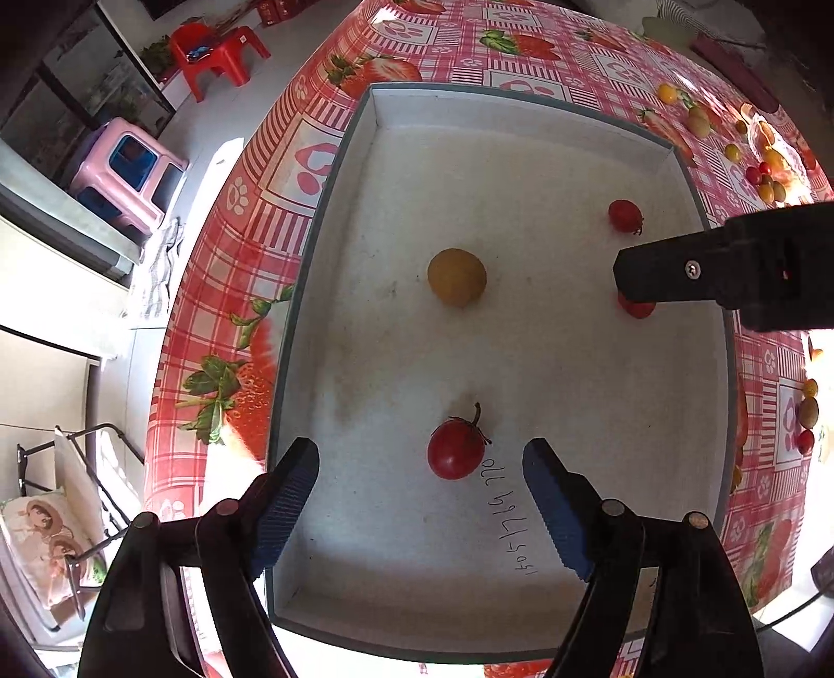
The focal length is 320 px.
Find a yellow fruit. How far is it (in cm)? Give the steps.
Pixel: (456, 271)
Opposite edges: (435, 255), (478, 297)
Size in pixels = √((478 - 435)² + (297 - 255)²) = 60 px
Real size ≈ 2.5 cm
Distance = focal length · real size / size in pixels = 320 · 2.5 / 60 = 13.3 cm
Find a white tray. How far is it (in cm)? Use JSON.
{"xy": [397, 561], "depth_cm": 12.4}
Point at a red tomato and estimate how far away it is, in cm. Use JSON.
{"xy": [626, 217], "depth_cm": 13.7}
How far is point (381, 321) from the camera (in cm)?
14.6
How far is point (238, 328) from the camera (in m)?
0.134
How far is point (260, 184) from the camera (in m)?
0.135
